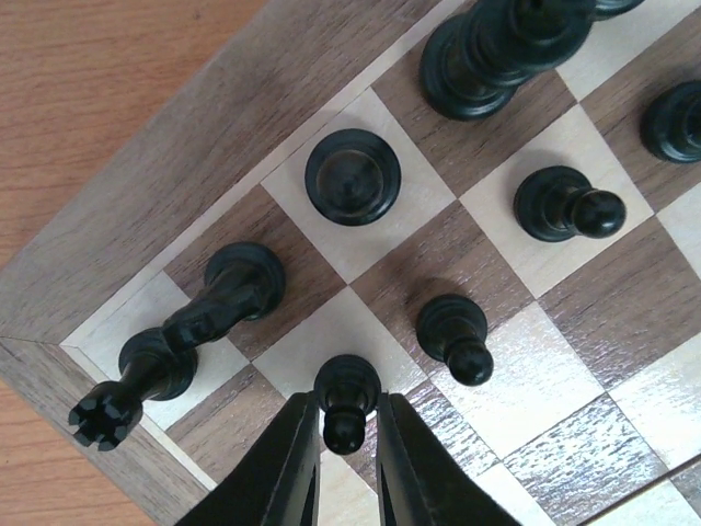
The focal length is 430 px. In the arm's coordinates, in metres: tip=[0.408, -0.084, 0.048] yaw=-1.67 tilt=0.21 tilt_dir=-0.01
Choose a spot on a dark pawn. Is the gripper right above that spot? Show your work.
Dark pawn: at (451, 323)
Spot straight below the gripper: (349, 419)
Error right in the picture ≈ 0.021 m
Error up in the picture ≈ 0.023 m
Picture right, in the arm's axes = (cos(yaw), sin(yaw)) = (cos(-1.67), sin(-1.67)) = (-0.099, -0.995)
Picture up, in the arm's axes = (-sin(yaw), cos(yaw)) = (0.995, -0.099)
Move = error right * picture right + error up * picture up = 0.021 * (-0.099, -0.995) + 0.023 * (0.995, -0.099) = (0.021, -0.023) m
Goal = tip + move = (0.408, -0.084) + (0.021, -0.023) = (0.429, -0.107) m
Length of the move = sqrt(0.021^2 + (-0.023)^2) = 0.031 m
Lined up (within 0.02 m)? 0.031 >= 0.02, so no
